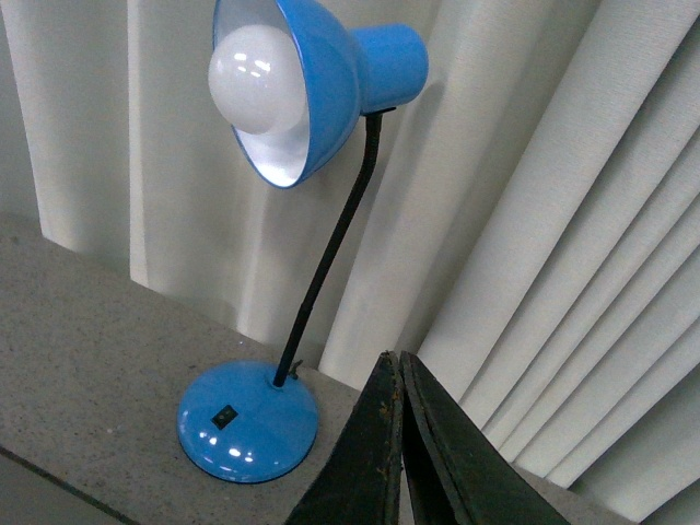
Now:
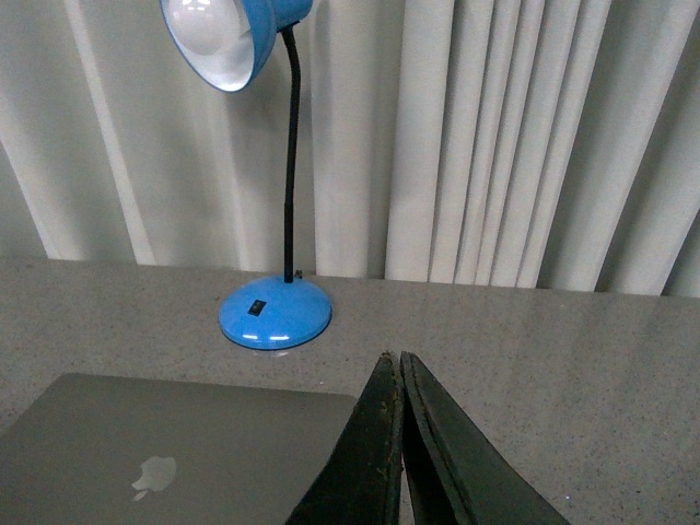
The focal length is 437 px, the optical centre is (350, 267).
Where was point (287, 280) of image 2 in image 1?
[276, 381]
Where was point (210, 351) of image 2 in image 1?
[149, 452]
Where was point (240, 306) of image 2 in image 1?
[207, 399]
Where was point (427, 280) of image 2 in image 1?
hidden
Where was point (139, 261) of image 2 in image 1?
[132, 276]
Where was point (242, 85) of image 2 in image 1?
[282, 185]
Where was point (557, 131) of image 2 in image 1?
[679, 347]
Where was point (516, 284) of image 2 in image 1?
[547, 477]
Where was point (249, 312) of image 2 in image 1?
[213, 420]
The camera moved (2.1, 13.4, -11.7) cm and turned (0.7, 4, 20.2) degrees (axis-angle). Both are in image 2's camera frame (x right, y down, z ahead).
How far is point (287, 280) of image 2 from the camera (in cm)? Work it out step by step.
Same point in image 1: (276, 381)
Lens distortion: small
Corrected for the turn = (276, 381) rotated by (-0.7, -4, -20.2) degrees = (290, 412)
Disparity in y = 412 − 280 = 132 px
Pixels from centre = 412 − 267 = 145 px
Depth = (focal length × move down − pixels from centre × move ahead) ÷ disparity = (437 × 13.4 − 145 × (-11.7)) ÷ 132 = (5855.8 − (-1696.5)) ÷ 132 = 7552.3 ÷ 132 = 57.2 cm
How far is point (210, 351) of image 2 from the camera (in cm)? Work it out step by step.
Same point in image 1: (149, 452)
Lens distortion: small
Corrected for the turn = (149, 452) rotated by (-0.7, -4, -20.2) degrees = (191, 530)
Disparity in y = 530 − 351 = 179 px
Pixels from centre = 530 − 267 = 263 px
Depth = (focal length × move down − pixels from centre × move ahead) ÷ disparity = (437 × 13.4 − 263 × (-11.7)) ÷ 179 = (5855.8 − (-3077.1)) ÷ 179 = 8932.9 ÷ 179 = 49.9 cm
